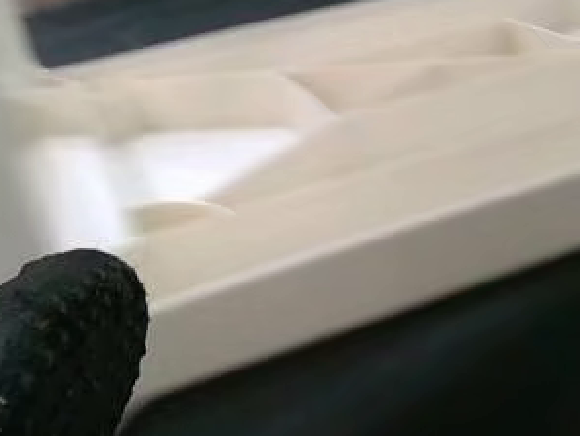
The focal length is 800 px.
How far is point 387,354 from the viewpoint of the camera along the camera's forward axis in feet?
0.914

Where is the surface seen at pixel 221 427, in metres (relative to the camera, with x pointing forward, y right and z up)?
(0.257, -0.021, -0.066)

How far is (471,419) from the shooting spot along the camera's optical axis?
27.7cm

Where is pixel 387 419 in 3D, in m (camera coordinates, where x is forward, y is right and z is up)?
(0.266, 0.033, -0.067)

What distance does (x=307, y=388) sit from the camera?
0.880ft

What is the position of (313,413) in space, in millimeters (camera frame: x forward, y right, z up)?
(261, 8, -63)

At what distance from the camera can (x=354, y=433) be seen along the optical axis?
0.858 feet

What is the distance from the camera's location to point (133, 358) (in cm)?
9.9

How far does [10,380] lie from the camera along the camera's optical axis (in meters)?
0.069

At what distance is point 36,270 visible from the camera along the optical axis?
0.089 metres

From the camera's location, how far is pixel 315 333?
0.277m

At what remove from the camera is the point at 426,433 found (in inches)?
10.62
